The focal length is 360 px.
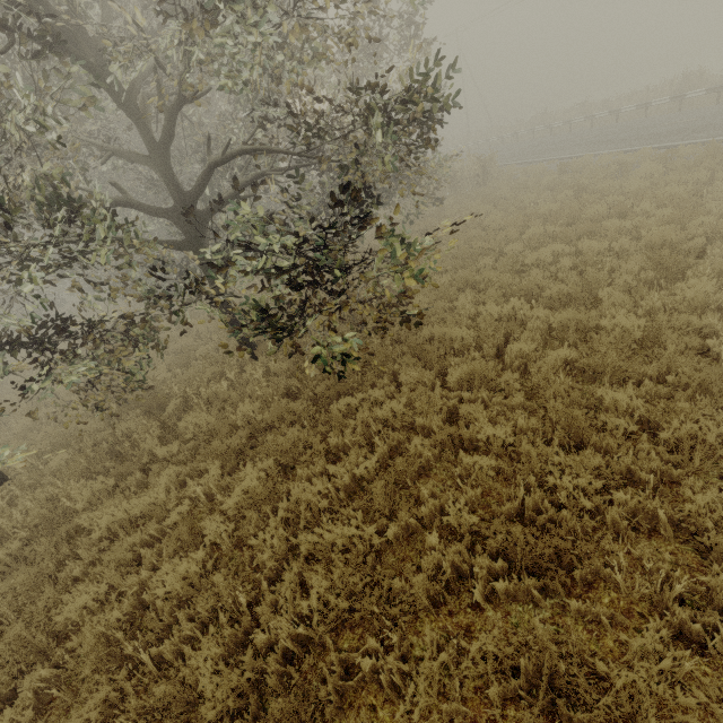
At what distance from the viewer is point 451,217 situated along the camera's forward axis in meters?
15.2

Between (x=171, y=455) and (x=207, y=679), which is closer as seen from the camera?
(x=207, y=679)

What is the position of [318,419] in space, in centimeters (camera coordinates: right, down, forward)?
(-84, 112, 695)

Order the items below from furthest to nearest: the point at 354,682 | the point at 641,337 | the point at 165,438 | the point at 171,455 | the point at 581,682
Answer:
1. the point at 165,438
2. the point at 171,455
3. the point at 641,337
4. the point at 354,682
5. the point at 581,682

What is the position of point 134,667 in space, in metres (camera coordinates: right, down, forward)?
(-2.63, 3.55, 4.20)

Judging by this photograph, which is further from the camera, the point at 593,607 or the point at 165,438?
the point at 165,438

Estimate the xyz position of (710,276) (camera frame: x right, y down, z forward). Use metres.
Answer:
(6.16, -1.51, 6.39)

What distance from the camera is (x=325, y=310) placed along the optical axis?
5578mm

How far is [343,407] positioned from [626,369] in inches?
179

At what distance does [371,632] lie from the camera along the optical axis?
12.3 ft

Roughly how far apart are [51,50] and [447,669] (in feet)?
29.1

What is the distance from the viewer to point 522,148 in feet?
88.9

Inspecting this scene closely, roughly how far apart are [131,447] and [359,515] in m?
5.45

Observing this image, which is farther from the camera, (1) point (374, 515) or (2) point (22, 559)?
(2) point (22, 559)

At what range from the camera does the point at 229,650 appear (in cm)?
381

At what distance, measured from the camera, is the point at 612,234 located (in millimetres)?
8859

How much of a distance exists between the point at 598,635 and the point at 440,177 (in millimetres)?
15017

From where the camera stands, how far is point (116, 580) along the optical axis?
15.8 feet

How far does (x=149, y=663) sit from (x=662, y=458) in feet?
20.0

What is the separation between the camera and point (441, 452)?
5457mm

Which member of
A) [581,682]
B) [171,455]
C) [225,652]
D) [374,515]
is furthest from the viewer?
[171,455]
